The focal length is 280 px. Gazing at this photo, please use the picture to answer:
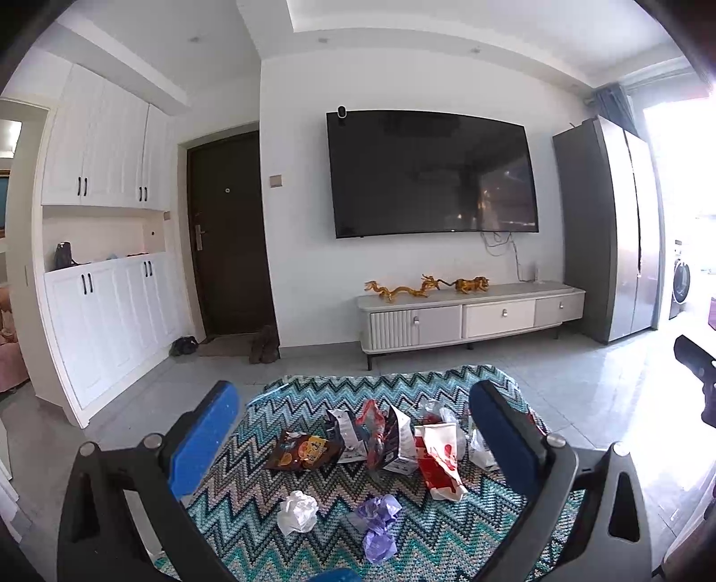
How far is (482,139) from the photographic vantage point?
63.31 inches

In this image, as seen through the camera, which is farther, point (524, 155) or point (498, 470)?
point (524, 155)

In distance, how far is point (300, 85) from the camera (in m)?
1.542

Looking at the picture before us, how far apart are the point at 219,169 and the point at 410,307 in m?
2.200

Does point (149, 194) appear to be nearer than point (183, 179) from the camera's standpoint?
Yes

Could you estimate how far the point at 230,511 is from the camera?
28.2 cm

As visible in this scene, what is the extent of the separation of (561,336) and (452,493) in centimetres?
210.0

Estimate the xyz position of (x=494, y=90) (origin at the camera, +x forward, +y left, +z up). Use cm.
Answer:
(154.4, -115.8, 175.0)

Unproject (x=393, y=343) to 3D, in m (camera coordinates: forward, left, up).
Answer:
(1.653, -0.234, -0.252)

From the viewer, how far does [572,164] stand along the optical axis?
59.61 inches

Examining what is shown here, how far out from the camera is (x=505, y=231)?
178.3 centimetres

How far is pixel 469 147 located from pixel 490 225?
593 millimetres

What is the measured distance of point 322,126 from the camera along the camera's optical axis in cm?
162.7

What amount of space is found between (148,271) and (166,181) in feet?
2.973

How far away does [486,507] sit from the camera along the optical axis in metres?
0.262

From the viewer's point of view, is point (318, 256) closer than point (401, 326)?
No

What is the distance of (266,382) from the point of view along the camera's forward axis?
164.3 centimetres

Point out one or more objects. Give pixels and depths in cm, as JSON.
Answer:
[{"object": "brown snack bag", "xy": [302, 455], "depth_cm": 39.6}, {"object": "purple wrapper", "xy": [378, 522], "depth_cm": 24.8}, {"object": "crumpled white paper", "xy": [296, 513], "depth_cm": 27.1}, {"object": "red-and-white carton", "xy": [436, 461], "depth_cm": 32.4}, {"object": "zigzag-patterned table", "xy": [278, 493], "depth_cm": 33.0}]
